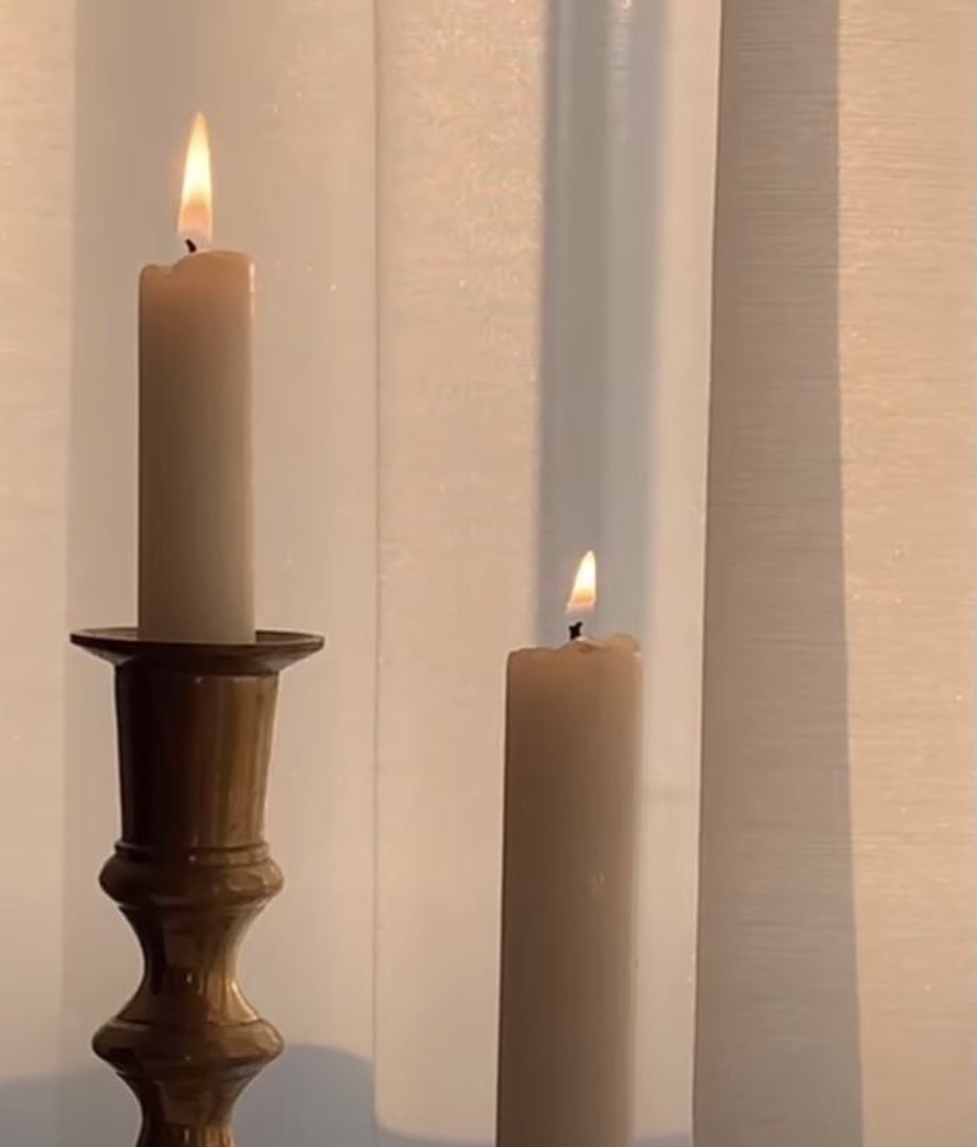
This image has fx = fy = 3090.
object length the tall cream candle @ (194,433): 9.7 cm
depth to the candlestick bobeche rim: 56.6 cm
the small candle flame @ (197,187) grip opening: 0.5 cm
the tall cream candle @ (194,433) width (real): 2.0 cm
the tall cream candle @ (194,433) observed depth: 57.1 cm
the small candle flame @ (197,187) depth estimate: 62.3 cm
